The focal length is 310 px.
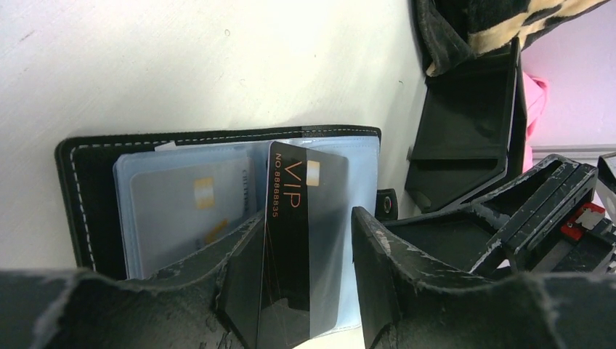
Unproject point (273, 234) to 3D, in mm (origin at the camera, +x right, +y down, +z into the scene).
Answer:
(-17, 25, 131)

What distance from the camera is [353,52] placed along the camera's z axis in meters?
0.21

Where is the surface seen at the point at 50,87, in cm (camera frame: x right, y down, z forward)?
(-7.5, -2.5, 8.8)

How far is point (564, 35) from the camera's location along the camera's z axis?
20.86 inches

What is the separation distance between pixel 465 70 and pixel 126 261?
12.42 inches

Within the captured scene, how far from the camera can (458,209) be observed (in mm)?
158

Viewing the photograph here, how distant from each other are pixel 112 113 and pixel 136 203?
0.03m

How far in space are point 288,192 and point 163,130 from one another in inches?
2.12

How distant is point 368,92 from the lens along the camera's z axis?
9.04 inches

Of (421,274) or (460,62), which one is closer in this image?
(421,274)

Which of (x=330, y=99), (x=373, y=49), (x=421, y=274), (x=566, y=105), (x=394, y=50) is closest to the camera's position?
(x=421, y=274)

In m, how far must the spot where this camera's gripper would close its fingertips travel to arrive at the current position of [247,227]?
0.04

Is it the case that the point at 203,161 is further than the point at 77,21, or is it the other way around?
the point at 203,161

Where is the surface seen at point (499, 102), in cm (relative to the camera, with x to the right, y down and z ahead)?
(15.8, -6.2, 26.4)

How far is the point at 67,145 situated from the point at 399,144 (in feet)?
0.77

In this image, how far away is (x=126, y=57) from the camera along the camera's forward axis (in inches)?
4.07

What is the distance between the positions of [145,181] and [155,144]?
0.045 ft

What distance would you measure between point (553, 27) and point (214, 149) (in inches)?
15.88

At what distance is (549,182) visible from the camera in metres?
0.13

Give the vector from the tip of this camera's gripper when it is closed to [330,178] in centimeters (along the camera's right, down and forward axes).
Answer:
(1.0, -1.7, 0.2)

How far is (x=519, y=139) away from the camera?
34.6cm

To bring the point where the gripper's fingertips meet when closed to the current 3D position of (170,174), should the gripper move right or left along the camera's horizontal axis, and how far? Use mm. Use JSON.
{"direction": "left", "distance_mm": 50}

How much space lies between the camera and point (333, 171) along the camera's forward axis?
15.3cm

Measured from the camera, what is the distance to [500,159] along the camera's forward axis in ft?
0.78

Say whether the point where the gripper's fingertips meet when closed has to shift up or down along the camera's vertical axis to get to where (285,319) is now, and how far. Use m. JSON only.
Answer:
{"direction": "down", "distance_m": 0.044}

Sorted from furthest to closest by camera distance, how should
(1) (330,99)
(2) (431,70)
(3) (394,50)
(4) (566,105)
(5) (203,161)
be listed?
1. (4) (566,105)
2. (2) (431,70)
3. (3) (394,50)
4. (1) (330,99)
5. (5) (203,161)

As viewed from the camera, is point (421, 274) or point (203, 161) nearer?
point (421, 274)
